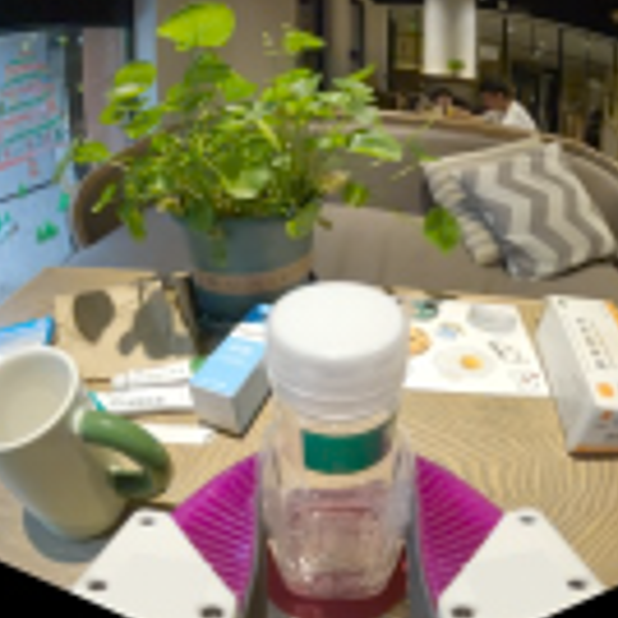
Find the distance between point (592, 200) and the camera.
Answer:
1002 millimeters
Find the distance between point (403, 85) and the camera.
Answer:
3732 millimeters
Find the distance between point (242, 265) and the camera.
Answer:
347 millimeters
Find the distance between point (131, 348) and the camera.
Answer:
347 millimeters
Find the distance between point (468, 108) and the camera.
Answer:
3361 millimeters
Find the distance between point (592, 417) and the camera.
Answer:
217 millimeters
